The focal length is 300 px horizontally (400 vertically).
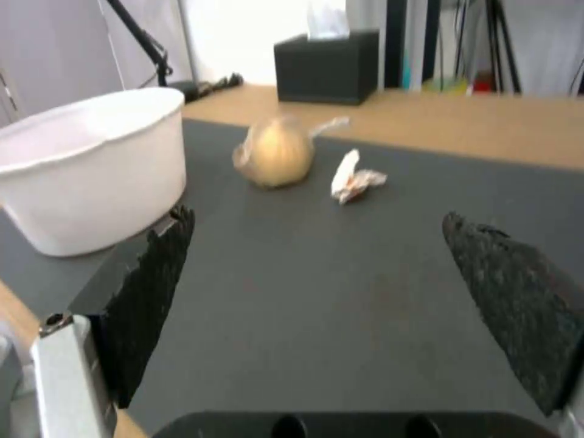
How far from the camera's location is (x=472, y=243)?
0.100 metres

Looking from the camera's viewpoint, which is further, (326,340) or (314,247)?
(314,247)

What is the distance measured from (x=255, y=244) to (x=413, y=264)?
16.0 centimetres

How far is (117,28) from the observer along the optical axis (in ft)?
3.575

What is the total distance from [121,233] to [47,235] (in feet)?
0.229

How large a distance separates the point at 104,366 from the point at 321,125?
0.507 m

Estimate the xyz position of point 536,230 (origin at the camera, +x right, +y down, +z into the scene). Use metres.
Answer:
(0.233, 0.008, 0.282)

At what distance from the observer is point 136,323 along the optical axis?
0.082 metres

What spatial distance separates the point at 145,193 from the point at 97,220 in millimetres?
51

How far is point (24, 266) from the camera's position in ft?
1.104

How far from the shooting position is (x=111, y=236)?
325mm

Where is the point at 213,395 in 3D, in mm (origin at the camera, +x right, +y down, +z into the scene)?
(-55, 92, 206)

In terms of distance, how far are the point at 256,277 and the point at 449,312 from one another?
0.546 ft

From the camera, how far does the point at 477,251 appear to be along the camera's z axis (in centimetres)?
9.8

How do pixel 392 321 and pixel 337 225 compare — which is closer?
pixel 392 321

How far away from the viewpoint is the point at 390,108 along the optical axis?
57.6 cm

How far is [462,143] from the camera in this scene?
17.10 inches

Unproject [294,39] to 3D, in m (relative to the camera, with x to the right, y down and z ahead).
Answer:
(0.005, -0.310, 0.681)

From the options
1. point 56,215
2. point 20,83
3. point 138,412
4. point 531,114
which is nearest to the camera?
point 138,412

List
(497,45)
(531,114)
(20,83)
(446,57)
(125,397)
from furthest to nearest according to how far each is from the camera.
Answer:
(497,45)
(446,57)
(20,83)
(531,114)
(125,397)

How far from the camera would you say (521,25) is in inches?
90.17

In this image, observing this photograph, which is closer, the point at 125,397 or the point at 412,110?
the point at 125,397
